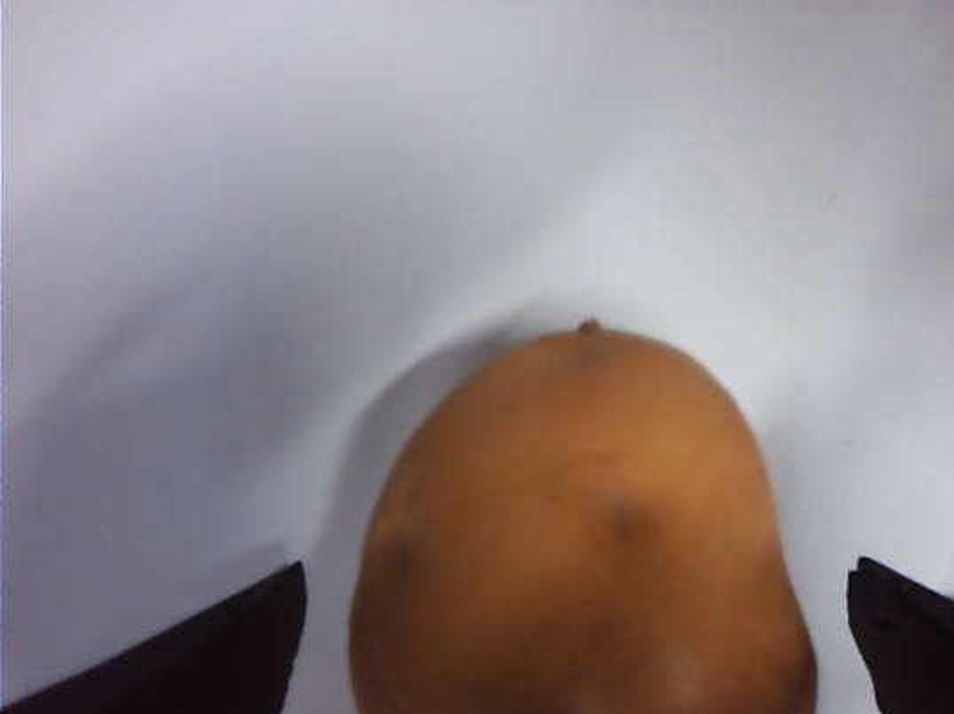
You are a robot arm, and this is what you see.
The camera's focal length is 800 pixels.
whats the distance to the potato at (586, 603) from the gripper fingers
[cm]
Around 3.3 cm

